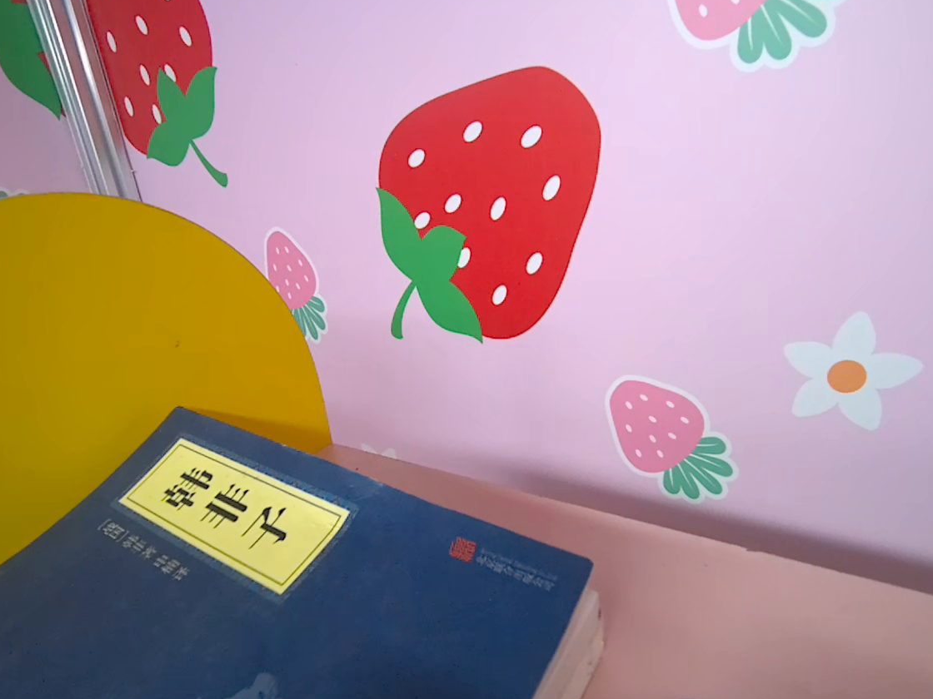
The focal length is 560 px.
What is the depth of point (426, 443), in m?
0.51
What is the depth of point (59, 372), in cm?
19.8
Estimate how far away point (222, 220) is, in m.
0.54
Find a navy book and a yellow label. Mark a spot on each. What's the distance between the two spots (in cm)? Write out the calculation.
Navy book: at (250, 577), depth ~ 16.5 cm
Yellow label: at (250, 519), depth ~ 18.4 cm
Gap across the image ~ 1.5 cm
Depth gap = 18.4 - 16.5 = 1.9 cm
Distance = sqrt(gap across the image**2 + depth gap**2) = sqrt(1.5**2 + 1.9**2) = 2.4 cm
